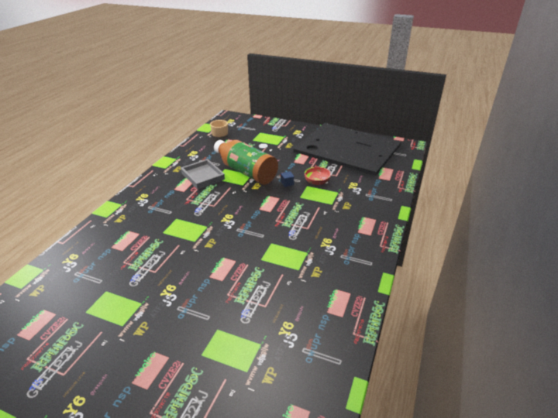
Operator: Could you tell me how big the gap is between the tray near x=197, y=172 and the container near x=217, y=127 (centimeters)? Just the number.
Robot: 14.4
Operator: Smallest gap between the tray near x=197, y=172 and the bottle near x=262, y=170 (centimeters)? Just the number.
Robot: 1.9
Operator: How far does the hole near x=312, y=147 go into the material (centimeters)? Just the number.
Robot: 0.9
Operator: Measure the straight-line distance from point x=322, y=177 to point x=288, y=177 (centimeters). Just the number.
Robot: 8.5
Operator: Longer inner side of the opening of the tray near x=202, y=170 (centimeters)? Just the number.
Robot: 7.5
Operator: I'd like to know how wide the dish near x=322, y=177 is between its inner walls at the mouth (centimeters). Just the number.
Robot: 5.5
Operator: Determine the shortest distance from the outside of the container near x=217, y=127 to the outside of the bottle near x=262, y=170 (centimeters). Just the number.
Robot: 10.6
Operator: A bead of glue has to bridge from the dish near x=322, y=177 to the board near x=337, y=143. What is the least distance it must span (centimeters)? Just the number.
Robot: 5.1
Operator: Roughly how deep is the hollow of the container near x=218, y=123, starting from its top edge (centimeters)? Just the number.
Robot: 2.5
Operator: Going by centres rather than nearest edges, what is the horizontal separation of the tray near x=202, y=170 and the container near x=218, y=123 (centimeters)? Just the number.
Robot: 22.1
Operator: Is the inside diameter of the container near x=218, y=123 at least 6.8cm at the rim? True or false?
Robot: false
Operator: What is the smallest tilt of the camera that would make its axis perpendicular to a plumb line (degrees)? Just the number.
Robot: 37
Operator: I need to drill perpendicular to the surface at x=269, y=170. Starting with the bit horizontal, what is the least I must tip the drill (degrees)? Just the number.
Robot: 0
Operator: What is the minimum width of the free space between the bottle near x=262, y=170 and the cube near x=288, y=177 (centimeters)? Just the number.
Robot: 1.6
